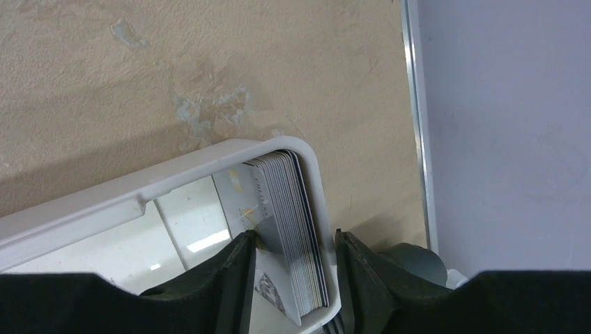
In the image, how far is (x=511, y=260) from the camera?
0.268 meters

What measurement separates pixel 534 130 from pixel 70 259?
0.298 meters

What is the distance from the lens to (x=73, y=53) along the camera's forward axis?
0.130m

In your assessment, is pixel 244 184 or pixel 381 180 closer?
pixel 244 184

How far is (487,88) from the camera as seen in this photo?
230 millimetres

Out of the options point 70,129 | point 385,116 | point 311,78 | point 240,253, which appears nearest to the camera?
point 240,253

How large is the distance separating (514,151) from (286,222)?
0.669 ft

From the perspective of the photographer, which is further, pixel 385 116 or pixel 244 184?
pixel 385 116

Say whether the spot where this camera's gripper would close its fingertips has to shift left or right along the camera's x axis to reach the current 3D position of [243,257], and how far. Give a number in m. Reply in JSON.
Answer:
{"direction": "left", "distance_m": 0.019}

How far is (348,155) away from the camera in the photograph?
0.212 m

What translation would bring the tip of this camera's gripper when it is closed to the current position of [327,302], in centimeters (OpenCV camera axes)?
(1.6, 3.1, 0.7)

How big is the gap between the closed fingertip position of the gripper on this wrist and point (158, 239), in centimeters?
7.7

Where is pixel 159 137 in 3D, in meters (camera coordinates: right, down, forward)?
(-0.072, -0.017, 0.154)

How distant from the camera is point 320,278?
14.7 cm

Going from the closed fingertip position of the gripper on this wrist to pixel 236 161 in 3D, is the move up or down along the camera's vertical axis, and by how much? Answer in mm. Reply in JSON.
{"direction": "up", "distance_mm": 40}

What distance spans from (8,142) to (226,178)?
0.092 meters

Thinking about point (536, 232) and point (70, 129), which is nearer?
point (70, 129)

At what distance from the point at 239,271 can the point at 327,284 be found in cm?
6.0

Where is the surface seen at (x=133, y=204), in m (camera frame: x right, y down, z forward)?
(-0.058, 0.012, 0.104)

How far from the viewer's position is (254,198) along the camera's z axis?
0.444 ft

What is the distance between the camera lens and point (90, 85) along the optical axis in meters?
0.135

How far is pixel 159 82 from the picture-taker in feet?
0.485

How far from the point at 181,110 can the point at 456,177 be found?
248 millimetres

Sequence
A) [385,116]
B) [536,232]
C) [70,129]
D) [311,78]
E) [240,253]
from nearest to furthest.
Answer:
[240,253], [70,129], [311,78], [385,116], [536,232]

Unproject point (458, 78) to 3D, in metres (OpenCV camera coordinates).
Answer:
(0.129, -0.075, 0.245)

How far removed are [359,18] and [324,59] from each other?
37 mm

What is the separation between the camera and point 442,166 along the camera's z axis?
0.293m
